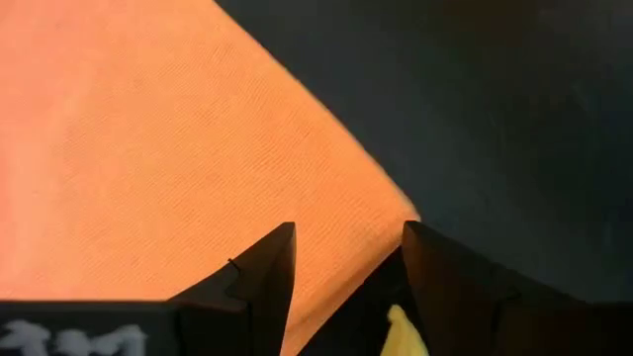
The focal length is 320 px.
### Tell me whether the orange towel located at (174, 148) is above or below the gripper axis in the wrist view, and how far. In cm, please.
1.2 centimeters up

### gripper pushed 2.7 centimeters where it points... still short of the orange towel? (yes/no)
yes

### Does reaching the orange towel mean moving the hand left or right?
left

